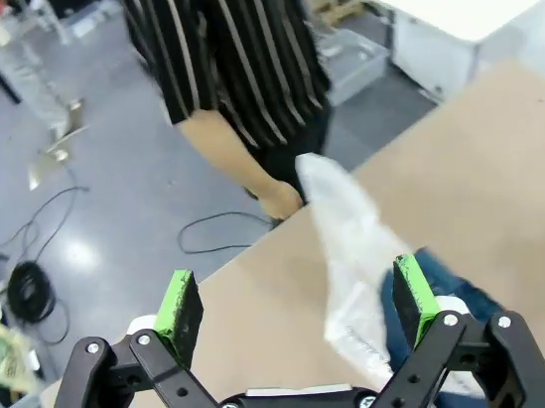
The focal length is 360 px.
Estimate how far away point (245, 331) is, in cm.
47.5
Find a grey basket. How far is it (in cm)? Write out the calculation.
Location: (356, 61)
Edges: (334, 32), (365, 87)
Size in the image = √((365 - 334)² + (87 - 32)²) = 63 px
Physical size ≈ 36.8 cm
Depth = focal length · physical size / size in the image = 360 · 36.8 / 63 = 210.3 cm
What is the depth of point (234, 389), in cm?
42.9
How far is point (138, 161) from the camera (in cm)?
188.6
